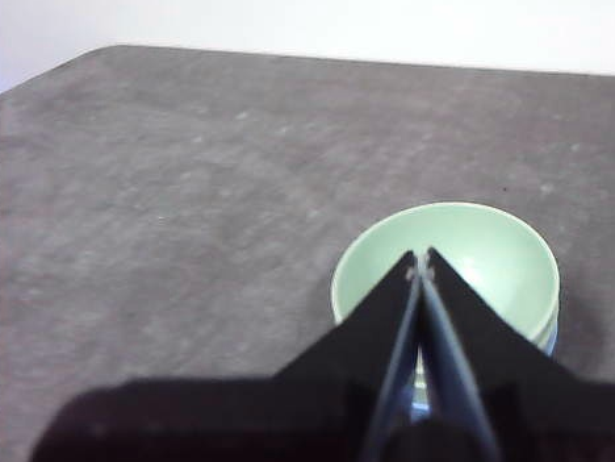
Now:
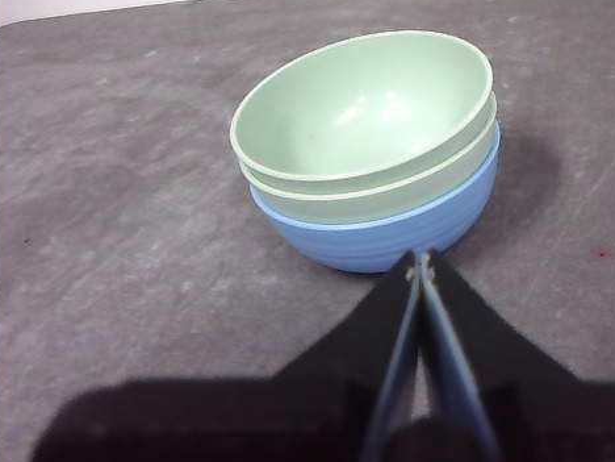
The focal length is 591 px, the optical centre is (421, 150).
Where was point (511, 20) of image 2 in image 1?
[574, 148]
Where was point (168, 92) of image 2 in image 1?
[256, 167]
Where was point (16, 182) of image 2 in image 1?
[122, 244]
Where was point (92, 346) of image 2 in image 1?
hidden
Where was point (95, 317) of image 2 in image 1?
hidden
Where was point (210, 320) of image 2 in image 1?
hidden
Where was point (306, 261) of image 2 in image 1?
hidden
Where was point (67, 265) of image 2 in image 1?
[168, 351]
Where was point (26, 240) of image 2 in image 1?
[133, 314]
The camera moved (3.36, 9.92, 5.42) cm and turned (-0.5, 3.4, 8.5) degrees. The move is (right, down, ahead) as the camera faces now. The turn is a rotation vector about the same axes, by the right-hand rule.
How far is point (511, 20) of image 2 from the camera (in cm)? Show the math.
In image 1: (574, 148)
Lens distortion: small
With the camera's turn undone = (574, 148) rotated by (0.5, -3.4, -8.5) degrees = (535, 123)
Parallax in y = 123 - 20 = 103 px
Pixels from centre = 123 - 150 = -27 px
Depth = (focal length * move down - pixels from centre * move ahead) / parallax = (591 * 9.92 - (-27) * 5.42) / 103 = (5862.72 - (-146.34)) / 103 = 6009.06 / 103 = 58.3 cm
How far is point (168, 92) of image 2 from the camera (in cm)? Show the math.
In image 1: (256, 167)
Lens distortion: small
With the camera's turn undone = (256, 167) rotated by (0.5, -3.4, -8.5) degrees = (222, 189)
Parallax in y = 189 - 92 = 97 px
Pixels from centre = 189 - 150 = 39 px
Depth = (focal length * move down - pixels from centre * move ahead) / parallax = (591 * 9.92 - 39 * 5.42) / 97 = (5862.72 - 211.38) / 97 = 5651.34 / 97 = 58.3 cm
